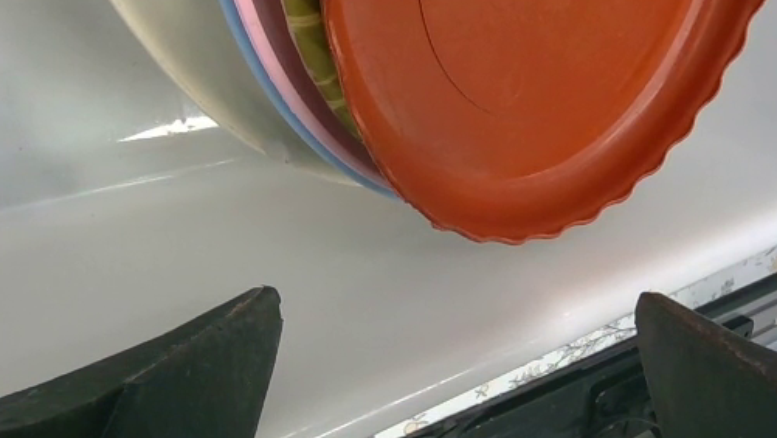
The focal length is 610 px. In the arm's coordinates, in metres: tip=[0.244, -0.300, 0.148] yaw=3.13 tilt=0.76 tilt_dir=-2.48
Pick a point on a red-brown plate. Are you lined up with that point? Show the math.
Red-brown plate: at (538, 14)
Spot straight below the gripper: (288, 182)
Offset right in the picture ~ 0.052 m
Offset up in the picture ~ 0.063 m
Picture right, in the arm's axes = (cos(yaw), sin(yaw)) = (cos(3.13), sin(3.13)) = (-1.000, 0.012)
Picture up, in the arm's axes = (-sin(yaw), cos(yaw)) = (-0.012, -1.000)
Move = offset right * picture right + offset up * picture up = 0.052 * (-1.000, 0.012) + 0.063 * (-0.012, -1.000) = (-0.053, -0.062) m
New position = tip + move = (0.244, -0.300) + (-0.053, -0.062) = (0.191, -0.362) m
Distance to move = sqrt((-0.053)**2 + (-0.062)**2) = 0.082 m
Lined up (within 0.02 m)? 0.082 >= 0.02, so no
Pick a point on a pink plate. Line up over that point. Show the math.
Pink plate: at (283, 62)
Spot straight below the gripper: (288, 182)
Offset right in the picture ~ -0.025 m
Offset up in the picture ~ 0.056 m
Picture right, in the arm's axes = (cos(yaw), sin(yaw)) = (cos(3.13), sin(3.13)) = (-1.000, 0.012)
Picture up, in the arm's axes = (-sin(yaw), cos(yaw)) = (-0.012, -1.000)
Move = offset right * picture right + offset up * picture up = -0.025 * (-1.000, 0.012) + 0.056 * (-0.012, -1.000) = (0.024, -0.056) m
New position = tip + move = (0.244, -0.300) + (0.024, -0.056) = (0.268, -0.356) m
Distance to move = sqrt(0.024**2 + (-0.056)**2) = 0.061 m
Already lined up (within 0.02 m)? 0.061 >= 0.02, so no
